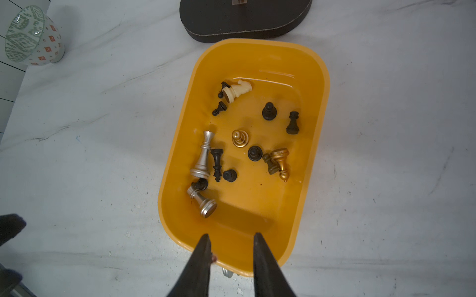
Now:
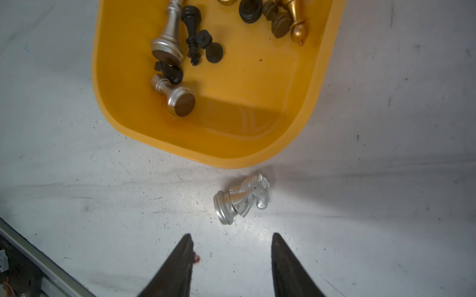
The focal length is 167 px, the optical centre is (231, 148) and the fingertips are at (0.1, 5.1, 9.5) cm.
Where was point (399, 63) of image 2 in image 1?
[340, 200]
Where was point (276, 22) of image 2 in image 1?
[270, 167]
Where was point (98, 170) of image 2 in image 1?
[131, 245]
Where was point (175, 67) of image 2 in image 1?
[203, 180]
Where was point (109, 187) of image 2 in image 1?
[139, 261]
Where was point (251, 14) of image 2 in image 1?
[255, 156]
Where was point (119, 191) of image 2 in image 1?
[148, 265]
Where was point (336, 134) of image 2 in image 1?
[309, 238]
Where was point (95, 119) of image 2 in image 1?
[133, 203]
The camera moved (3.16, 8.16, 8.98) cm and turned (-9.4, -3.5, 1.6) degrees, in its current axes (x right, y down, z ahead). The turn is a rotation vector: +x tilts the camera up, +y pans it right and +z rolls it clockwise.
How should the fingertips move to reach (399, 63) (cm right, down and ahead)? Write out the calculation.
Same point in image 1: (340, 200)
Lens distortion: small, but non-square pixels can throw off triangulation
Depth ~ 12.2 cm
Right of the camera ~ 12.3 cm
Down from the camera ~ -5.8 cm
Offset = (right, down, depth) - fingertips = (12.3, -5.8, 12.2) - (0.1, 5.1, 9.5) = (12.2, -10.9, 2.7) cm
Between the fingers? no
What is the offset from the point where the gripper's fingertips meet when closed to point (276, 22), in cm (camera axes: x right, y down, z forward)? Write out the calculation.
Same point in image 1: (270, 167)
Lens distortion: small
With the camera's turn undone = (270, 167) rotated by (9.4, 3.5, -1.6) degrees = (281, 138)
Shift in y = 138 - 22 = 116 px
Pixels from centre = 138 - 148 = -10 px
Depth = (focal length * move down - pixels from centre * move ahead) / shift = (167 * 8.16 - (-10) * 8.98) / 116 = (1362.72 - (-89.8)) / 116 = 1452.52 / 116 = 12.5 cm
Right of the camera ~ 3.4 cm
Down from the camera ~ -8.8 cm
Offset = (right, down, depth) - fingertips = (3.4, -8.8, 12.5) - (0.1, 5.1, 9.5) = (3.3, -13.9, 3.0) cm
Between the fingers? no
